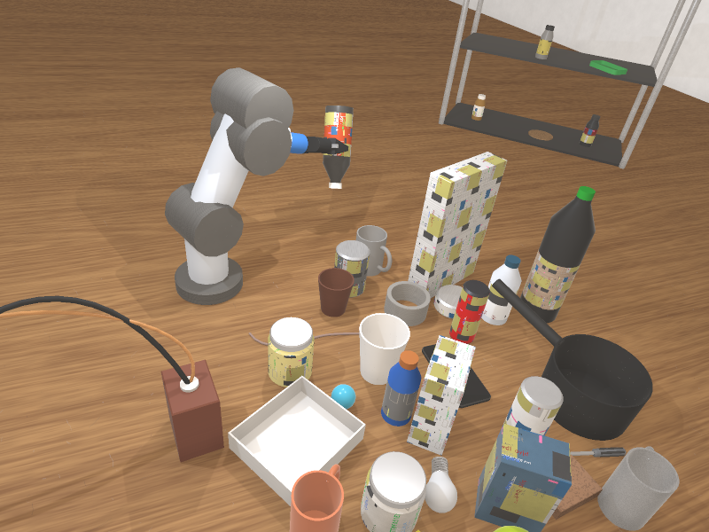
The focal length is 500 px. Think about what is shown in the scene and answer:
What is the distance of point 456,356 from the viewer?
0.79m

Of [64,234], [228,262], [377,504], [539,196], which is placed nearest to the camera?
[377,504]

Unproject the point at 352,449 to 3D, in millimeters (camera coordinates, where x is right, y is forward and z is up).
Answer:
(-4, 816, -297)

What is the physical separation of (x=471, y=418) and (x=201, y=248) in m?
0.59

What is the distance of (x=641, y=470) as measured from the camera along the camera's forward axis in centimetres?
77.2

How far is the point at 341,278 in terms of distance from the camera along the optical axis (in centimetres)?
107.7

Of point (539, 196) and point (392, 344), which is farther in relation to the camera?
point (539, 196)

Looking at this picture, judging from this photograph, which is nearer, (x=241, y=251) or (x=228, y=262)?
(x=228, y=262)

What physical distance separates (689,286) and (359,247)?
88.1 cm

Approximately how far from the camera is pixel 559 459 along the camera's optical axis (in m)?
0.67

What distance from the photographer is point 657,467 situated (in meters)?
0.75

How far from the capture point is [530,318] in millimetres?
974

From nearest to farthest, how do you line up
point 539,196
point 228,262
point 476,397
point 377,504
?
point 377,504, point 476,397, point 228,262, point 539,196

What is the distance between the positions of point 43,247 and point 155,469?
674mm

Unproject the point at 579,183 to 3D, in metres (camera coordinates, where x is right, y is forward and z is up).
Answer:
(0.778, 1.742, 0.287)

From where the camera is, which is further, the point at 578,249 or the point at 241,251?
the point at 241,251

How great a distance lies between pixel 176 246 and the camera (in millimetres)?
1214

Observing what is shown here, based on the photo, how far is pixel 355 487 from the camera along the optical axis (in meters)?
0.77

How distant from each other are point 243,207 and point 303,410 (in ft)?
2.31

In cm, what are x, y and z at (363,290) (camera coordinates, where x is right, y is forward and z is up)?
(2.1, 113.6, -5.5)

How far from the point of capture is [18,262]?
1108mm

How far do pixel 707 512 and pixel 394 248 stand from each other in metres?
0.81

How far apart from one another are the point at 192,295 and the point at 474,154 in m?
1.22
